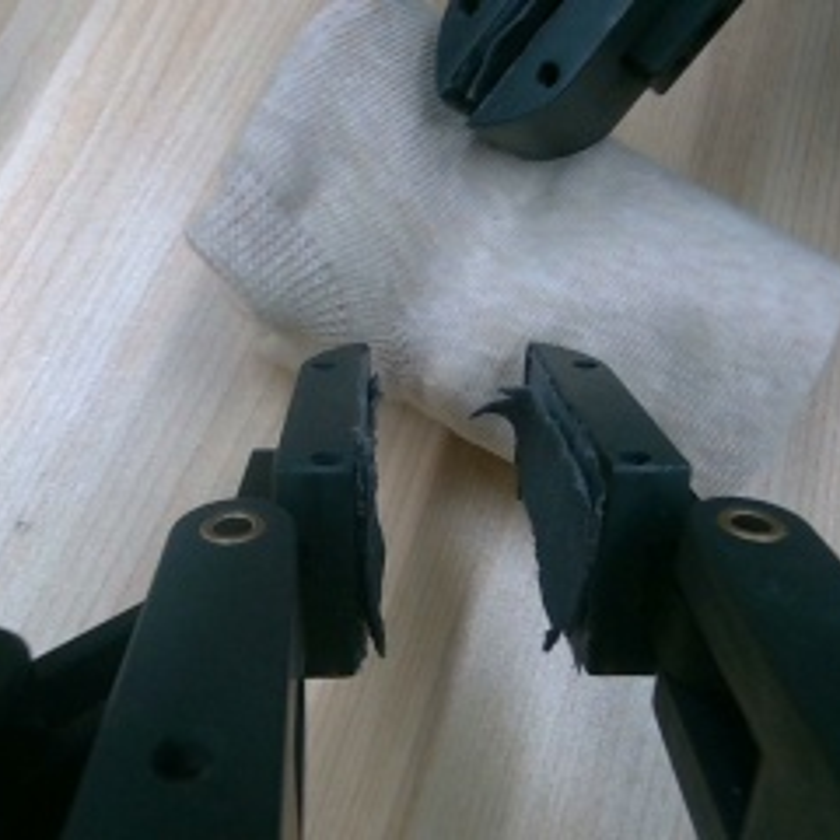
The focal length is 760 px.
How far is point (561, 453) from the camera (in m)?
0.081
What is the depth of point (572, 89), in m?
0.095
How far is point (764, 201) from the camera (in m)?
0.156
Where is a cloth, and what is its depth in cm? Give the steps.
Position in the image: (397, 239)
Edge pixels: (252, 116), (776, 446)
Size in pixels = sqrt((776 - 252)^2 + (446 - 116)^2) = 619 px
Physical size: about 8.4 cm
Distance from the camera = focal length * physical size / size in pixels = 760 * 8.4 / 619 = 10.3 cm
